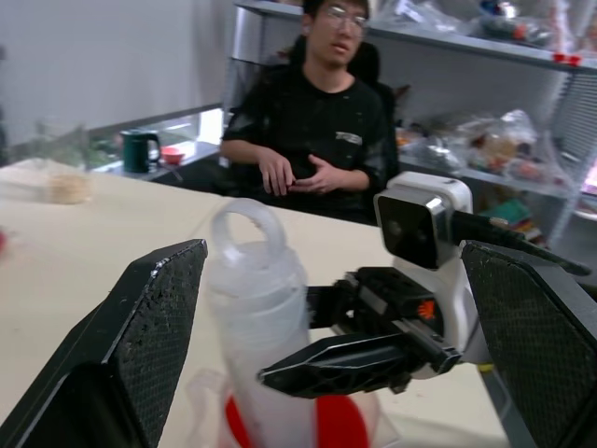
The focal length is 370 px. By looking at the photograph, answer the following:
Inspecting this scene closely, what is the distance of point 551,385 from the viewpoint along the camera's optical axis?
0.218 ft

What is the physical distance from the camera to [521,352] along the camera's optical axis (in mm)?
75

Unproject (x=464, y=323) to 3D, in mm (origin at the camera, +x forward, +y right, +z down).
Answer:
(199, 90, 53)

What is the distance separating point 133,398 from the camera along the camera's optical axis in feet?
0.203

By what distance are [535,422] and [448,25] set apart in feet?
4.973

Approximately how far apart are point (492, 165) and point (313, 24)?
930 millimetres

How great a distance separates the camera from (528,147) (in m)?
1.395

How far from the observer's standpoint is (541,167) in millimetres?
1395

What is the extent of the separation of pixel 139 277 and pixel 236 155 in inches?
35.92

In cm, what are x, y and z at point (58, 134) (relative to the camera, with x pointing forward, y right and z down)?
(52.4, -35.0, -13.4)

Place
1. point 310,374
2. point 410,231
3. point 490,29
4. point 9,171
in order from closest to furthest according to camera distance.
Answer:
1. point 310,374
2. point 410,231
3. point 9,171
4. point 490,29

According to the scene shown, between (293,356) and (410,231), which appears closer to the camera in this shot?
(293,356)

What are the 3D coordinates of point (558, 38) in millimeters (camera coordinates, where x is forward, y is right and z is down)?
(1232, 880, -643)

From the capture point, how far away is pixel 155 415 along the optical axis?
0.069 m

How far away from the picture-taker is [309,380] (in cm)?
14.5

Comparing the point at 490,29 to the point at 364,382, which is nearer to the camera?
the point at 364,382

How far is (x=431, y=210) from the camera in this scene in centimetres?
18.3

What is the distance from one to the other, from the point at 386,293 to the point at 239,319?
0.263 feet

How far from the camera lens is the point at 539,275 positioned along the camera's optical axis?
73mm

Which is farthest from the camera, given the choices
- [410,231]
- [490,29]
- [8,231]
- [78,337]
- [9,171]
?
[490,29]

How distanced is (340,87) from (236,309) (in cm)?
90.7

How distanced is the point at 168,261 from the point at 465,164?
1543 mm

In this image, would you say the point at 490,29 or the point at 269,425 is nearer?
the point at 269,425
